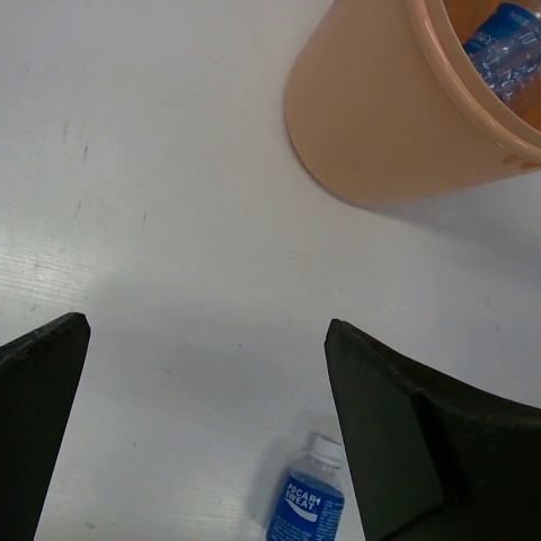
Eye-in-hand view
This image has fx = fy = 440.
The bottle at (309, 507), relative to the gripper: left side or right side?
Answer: It's right for the bottle at (309, 507).
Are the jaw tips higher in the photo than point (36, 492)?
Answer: Yes.
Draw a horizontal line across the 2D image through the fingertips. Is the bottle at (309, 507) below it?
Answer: Yes.
